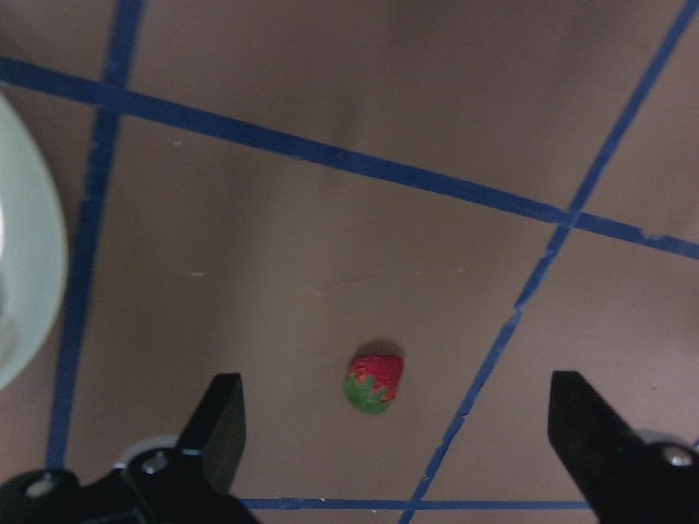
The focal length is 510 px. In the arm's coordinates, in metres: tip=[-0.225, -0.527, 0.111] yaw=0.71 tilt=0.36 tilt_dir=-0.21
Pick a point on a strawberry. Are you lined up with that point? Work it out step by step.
Strawberry: pixel (372, 379)
Spot straight below the gripper: (334, 233)
Gap right in the picture ~ 0.019 m
Gap up in the picture ~ -0.096 m
Picture right, in the arm's axes = (cos(yaw), sin(yaw)) = (cos(0.71), sin(0.71)) = (0.758, 0.652)
Picture up, in the arm's axes = (-sin(yaw), cos(yaw)) = (-0.652, 0.758)
Move = gap right * picture right + gap up * picture up = 0.019 * (0.758, 0.652) + (-0.096) * (-0.652, 0.758) = (0.077, -0.060) m
Goal = tip + move = (-0.225, -0.527) + (0.077, -0.060) = (-0.148, -0.587) m
Length of the move = sqrt(0.077**2 + (-0.060)**2) = 0.098 m
Lined up (within 0.02 m)? 0.098 >= 0.02, so no
